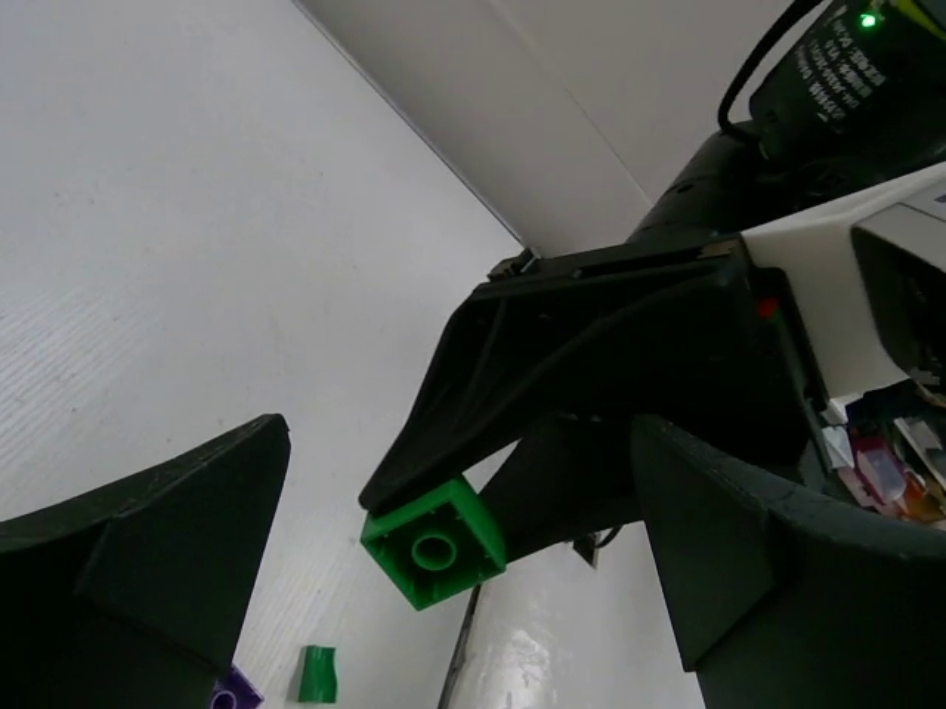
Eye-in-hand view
Q1. Can you estimate how wide the green brick at (438, 545) actually is? Answer in inches.
A1. 1.4 inches

Q2. Where along the depth axis is the green brick at (438, 545), counting from the camera? Answer in inches.
A2. 6.8 inches

